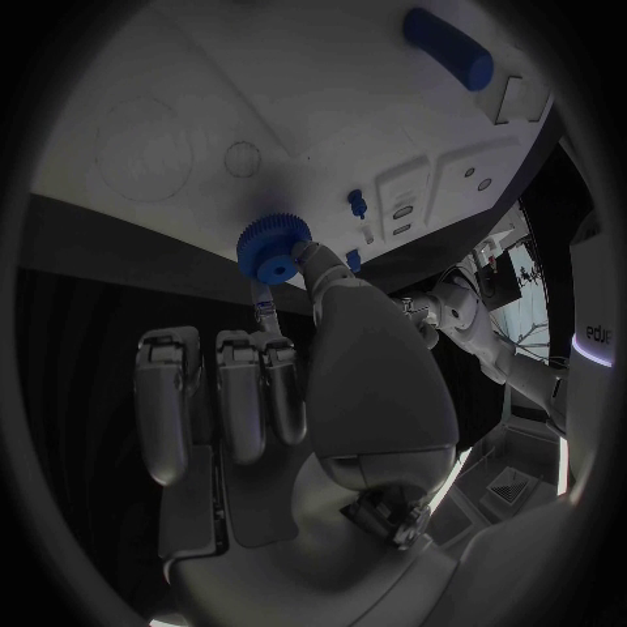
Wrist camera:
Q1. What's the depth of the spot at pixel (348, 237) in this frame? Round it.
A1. 21 cm.

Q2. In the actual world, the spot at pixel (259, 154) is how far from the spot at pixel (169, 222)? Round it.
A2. 9 cm.

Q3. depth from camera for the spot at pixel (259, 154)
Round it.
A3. 9 cm.

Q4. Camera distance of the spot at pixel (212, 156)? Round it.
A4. 8 cm.

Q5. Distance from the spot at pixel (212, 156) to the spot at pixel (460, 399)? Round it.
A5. 152 cm.

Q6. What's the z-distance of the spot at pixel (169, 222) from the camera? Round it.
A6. 11 cm.

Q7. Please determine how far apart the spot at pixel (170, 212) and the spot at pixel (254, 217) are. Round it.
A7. 7 cm.

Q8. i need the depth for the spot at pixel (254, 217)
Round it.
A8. 14 cm.

